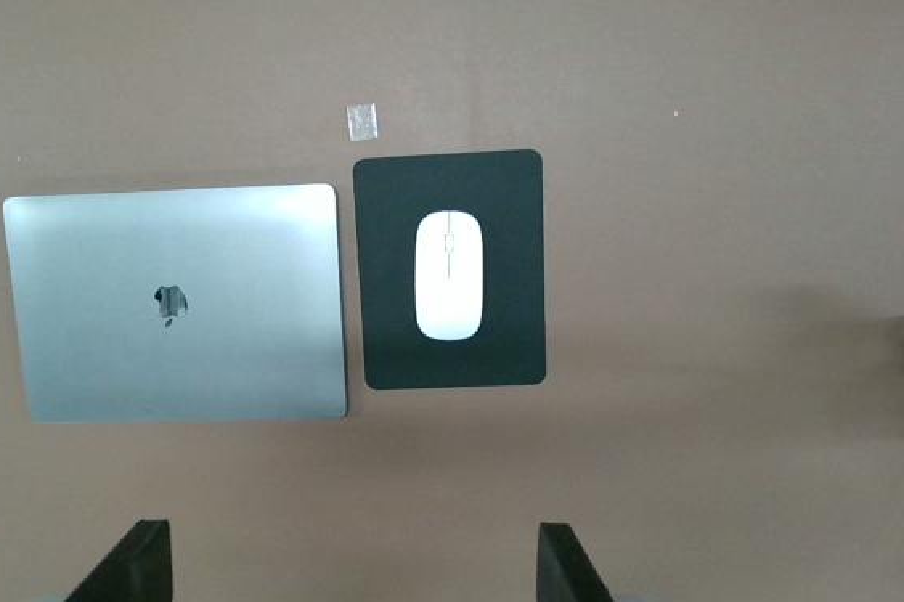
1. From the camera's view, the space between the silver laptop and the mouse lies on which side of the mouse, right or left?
Left
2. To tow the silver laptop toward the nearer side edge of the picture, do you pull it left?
Yes
